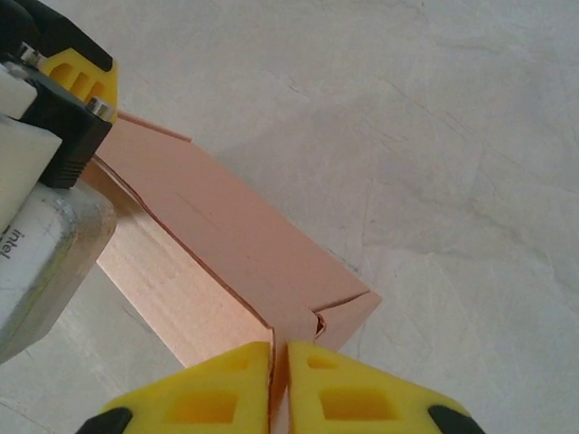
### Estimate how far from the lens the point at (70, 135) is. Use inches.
It's about 3.0 inches away.

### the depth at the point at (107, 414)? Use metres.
Depth: 0.063 metres.

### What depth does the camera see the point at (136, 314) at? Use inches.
10.0 inches from the camera.

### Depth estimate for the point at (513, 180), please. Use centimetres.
26.4 centimetres, roughly.

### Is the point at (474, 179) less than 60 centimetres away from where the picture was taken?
yes

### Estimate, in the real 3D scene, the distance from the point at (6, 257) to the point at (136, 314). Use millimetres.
approx 194 millimetres

